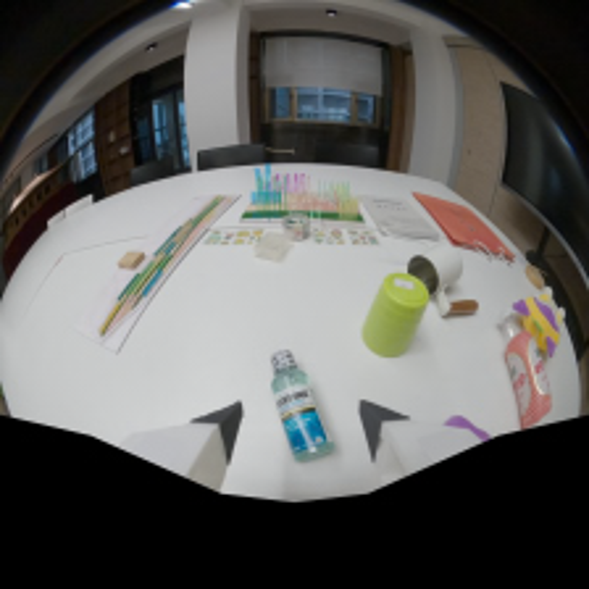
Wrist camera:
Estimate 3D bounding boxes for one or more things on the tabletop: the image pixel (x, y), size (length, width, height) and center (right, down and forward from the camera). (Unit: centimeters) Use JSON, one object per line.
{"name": "green cylindrical container", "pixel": [400, 303], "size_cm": [5.9, 5.5, 9.1], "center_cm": [11.4, 3.1, 25.6]}

